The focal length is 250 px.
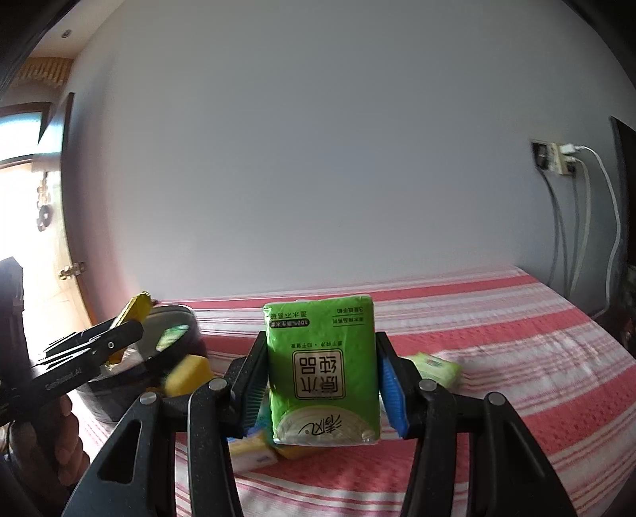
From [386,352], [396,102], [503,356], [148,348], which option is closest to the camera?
[386,352]

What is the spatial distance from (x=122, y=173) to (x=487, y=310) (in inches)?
42.52

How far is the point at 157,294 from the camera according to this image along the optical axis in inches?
27.42

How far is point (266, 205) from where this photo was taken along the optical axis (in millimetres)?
538

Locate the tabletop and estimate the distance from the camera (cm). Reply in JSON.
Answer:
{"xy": [517, 358], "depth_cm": 19.8}

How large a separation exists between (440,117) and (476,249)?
30.6 cm

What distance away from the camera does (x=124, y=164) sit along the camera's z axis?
580 mm

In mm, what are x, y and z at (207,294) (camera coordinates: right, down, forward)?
(-326, 58, 646)

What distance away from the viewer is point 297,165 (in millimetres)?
497

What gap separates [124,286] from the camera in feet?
2.413

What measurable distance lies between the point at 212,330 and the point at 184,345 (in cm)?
14.9

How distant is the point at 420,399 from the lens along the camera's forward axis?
7.1cm

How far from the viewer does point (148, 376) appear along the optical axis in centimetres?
21.9

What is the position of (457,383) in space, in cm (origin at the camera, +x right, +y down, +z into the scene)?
(13.2, 10.6, 19.6)

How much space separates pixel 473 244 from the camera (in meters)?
0.474

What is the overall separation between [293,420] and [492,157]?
602 mm

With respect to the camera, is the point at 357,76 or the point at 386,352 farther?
the point at 357,76

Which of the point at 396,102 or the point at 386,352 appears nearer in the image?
the point at 386,352

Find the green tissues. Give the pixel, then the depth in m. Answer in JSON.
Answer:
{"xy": [323, 370], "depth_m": 0.097}
